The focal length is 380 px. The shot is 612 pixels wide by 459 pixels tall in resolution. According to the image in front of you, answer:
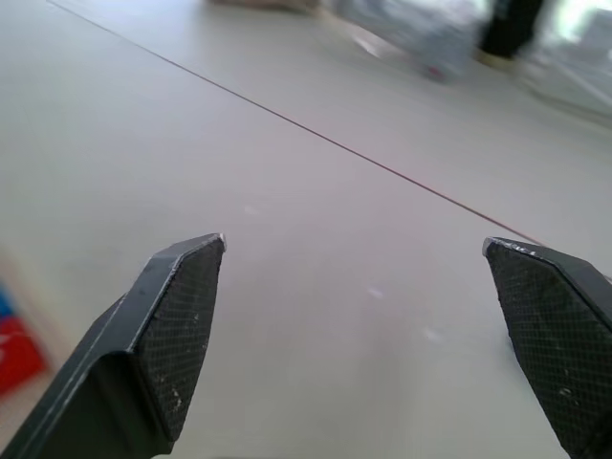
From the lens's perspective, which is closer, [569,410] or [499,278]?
[569,410]

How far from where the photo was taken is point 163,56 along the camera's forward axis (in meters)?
0.410

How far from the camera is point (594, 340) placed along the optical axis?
0.203 feet

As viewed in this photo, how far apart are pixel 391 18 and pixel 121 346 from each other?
18.15 inches

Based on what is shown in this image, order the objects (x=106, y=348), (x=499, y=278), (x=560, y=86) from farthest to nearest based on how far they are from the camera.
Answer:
(x=560, y=86), (x=499, y=278), (x=106, y=348)

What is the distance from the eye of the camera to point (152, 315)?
62 mm

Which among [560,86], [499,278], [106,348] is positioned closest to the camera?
[106,348]

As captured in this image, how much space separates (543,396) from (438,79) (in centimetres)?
41.6

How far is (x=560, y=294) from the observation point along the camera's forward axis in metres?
0.070

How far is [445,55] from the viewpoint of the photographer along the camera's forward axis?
1.322 feet

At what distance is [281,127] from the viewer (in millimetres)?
320

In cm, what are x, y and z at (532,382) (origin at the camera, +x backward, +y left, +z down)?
(-7.9, -4.9, 3.2)

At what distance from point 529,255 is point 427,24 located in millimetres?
410

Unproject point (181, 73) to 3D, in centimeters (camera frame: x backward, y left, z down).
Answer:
(-38.4, 12.3, -15.9)

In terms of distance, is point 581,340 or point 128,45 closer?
point 581,340

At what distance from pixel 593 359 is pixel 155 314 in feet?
0.238

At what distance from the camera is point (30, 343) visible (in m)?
0.168

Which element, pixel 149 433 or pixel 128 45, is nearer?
pixel 149 433

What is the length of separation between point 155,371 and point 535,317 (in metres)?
0.075

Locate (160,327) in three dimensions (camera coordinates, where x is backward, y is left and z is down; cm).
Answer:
(-6.3, 2.4, 1.7)

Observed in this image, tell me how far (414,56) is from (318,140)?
200mm

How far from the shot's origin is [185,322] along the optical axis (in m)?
0.074

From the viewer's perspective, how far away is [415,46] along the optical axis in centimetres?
41.6
